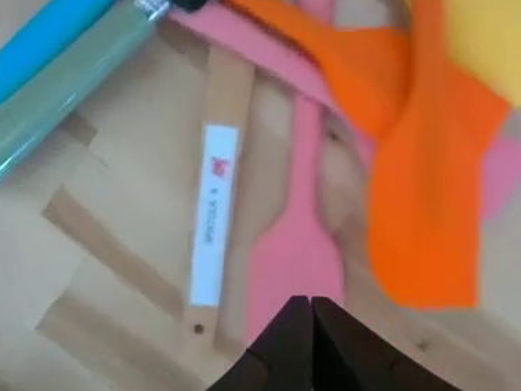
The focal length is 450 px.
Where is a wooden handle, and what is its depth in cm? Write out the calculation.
Position in the image: (230, 69)
Edge pixels: (203, 349), (232, 53)
Span in pixels = √((232 − 203)² + (349 − 53)²) = 297 px
Physical span ≈ 11.8 cm
Depth = focal length × physical span ÷ span in pixels = 450 × 11.8 ÷ 297 = 17.9 cm
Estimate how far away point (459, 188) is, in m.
0.147
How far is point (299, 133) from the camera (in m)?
0.172
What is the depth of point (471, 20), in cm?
15.3
